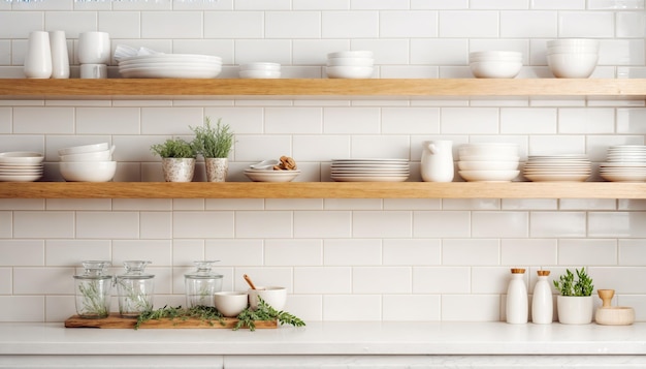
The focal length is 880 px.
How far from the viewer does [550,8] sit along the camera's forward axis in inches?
146

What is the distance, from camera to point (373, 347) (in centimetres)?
316

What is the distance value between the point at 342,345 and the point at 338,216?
69cm

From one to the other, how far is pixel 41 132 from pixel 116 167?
36 centimetres

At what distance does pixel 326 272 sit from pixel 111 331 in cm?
91

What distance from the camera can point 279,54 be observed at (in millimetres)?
3697

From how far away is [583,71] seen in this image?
3.51 metres

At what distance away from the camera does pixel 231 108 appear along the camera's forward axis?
3.69m

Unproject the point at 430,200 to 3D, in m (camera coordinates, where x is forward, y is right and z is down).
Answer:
(3.71, 0.46, 0.07)

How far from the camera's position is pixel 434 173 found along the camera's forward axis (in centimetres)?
350

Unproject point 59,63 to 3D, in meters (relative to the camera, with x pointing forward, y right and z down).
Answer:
(3.56, -1.07, -0.49)

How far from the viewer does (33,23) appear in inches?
146

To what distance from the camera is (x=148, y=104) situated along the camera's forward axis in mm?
3697

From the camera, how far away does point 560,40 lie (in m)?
3.49

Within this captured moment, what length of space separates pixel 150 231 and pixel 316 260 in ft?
2.34

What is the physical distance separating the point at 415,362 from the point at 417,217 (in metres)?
0.73

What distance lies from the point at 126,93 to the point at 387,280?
132 cm

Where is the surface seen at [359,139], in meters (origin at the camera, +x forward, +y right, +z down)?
(3.70, 0.15, -0.19)
